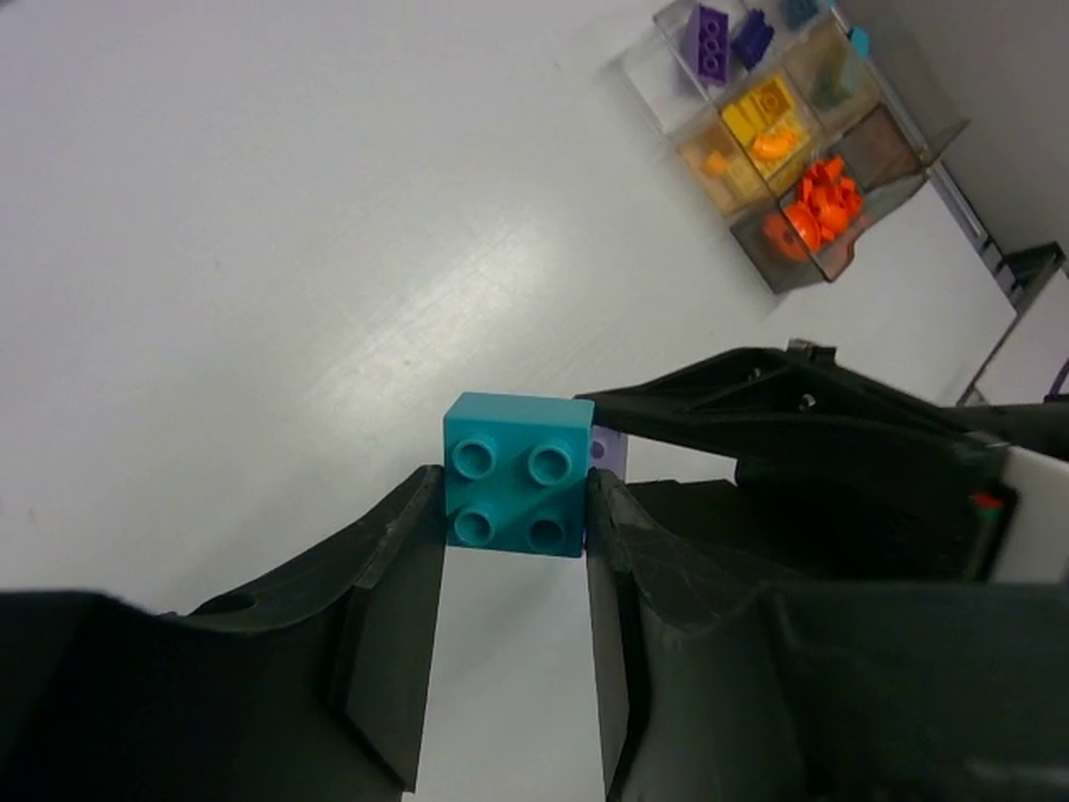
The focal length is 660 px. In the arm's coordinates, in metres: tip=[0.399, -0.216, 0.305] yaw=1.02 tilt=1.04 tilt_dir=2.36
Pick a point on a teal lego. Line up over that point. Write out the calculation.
Teal lego: pixel (518, 450)
Spot straight below the gripper: (513, 481)
Offset right in the picture ≈ -0.003 m
Offset up in the picture ≈ 0.006 m
Picture right, in the arm's axes = (cos(yaw), sin(yaw)) = (cos(1.02), sin(1.02)) = (0.523, 0.852)
Picture up, in the arm's axes = (-sin(yaw), cos(yaw)) = (-0.852, 0.523)
Move = offset right × picture right + offset up × picture up = -0.003 × (0.523, 0.852) + 0.006 × (-0.852, 0.523) = (-0.007, 0.001) m
Target = tip + move = (0.399, -0.216) + (-0.007, 0.001) = (0.392, -0.215) m
Length of the move = √((-0.007)² + 0.001²) = 0.007 m
Lined up already (within 0.02 m)? 0.007 < 0.02, so yes
